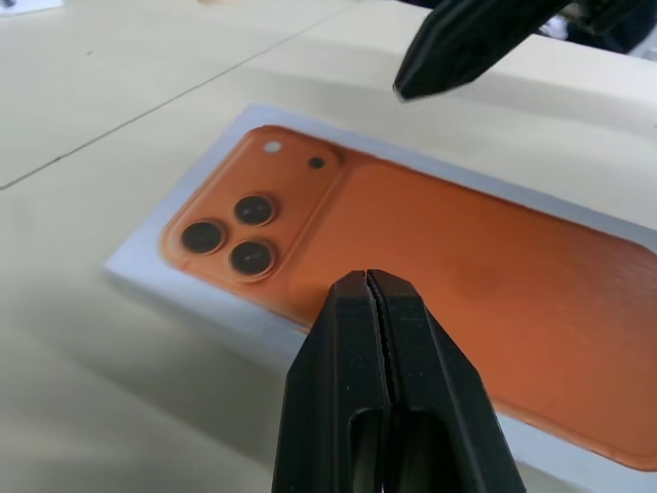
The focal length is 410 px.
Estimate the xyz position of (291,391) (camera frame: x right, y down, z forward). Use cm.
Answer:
(-0.6, 2.2, 6.2)

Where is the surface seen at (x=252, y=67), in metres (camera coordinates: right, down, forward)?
(-0.062, -0.148, 0.329)

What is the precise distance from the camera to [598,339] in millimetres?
104

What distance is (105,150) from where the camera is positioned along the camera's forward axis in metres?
0.224

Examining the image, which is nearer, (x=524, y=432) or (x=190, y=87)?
(x=524, y=432)

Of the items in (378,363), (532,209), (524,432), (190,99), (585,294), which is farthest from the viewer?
(190,99)

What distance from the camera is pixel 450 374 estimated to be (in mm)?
62

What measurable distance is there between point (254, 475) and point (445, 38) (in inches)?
6.39

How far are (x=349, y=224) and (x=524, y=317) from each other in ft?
0.184

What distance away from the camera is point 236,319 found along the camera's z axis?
0.112m

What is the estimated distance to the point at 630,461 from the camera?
0.286 ft

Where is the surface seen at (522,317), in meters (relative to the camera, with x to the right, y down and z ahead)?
(0.051, 0.018, 0.106)

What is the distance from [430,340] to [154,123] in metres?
0.239

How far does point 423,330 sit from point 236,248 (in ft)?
0.229

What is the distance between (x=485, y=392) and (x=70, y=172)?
0.222m

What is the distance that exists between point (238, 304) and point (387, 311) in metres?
0.054

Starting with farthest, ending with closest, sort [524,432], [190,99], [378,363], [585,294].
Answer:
[190,99] → [585,294] → [524,432] → [378,363]

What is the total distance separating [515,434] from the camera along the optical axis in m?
0.090

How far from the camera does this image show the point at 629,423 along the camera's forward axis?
92 millimetres

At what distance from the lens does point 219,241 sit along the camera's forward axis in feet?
0.400

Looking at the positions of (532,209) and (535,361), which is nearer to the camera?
(535,361)

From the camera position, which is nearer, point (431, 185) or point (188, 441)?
point (188, 441)

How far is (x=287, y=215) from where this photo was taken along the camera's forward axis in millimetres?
129
